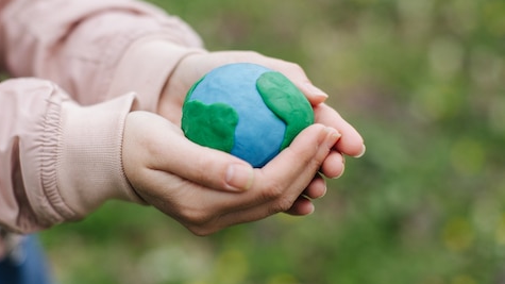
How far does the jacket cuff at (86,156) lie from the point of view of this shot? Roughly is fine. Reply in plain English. The jacket cuff at (86,156) sits about 0.66 meters away.
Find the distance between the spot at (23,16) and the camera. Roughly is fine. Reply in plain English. It's roughly 0.79 meters from the lens.
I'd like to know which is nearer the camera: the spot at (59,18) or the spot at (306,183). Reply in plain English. The spot at (306,183), it seems.
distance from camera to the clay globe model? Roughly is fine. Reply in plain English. Its depth is about 0.69 meters.
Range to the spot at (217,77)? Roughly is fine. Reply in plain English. Somewhere near 0.69 meters.
